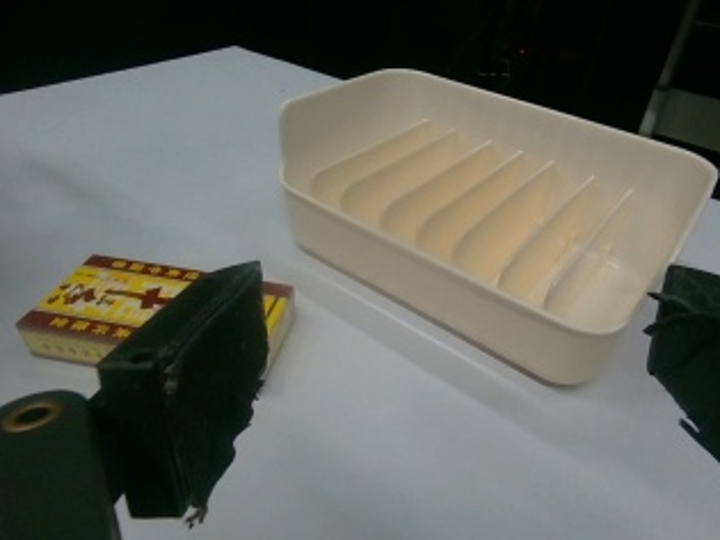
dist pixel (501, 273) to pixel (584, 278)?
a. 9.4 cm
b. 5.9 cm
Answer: a. 9.4 cm
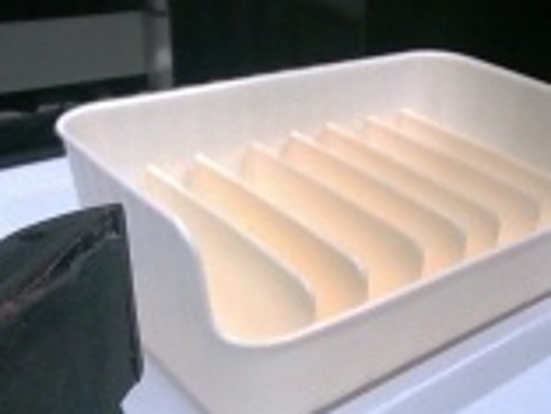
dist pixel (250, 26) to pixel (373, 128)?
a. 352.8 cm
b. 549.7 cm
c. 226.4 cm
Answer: c. 226.4 cm
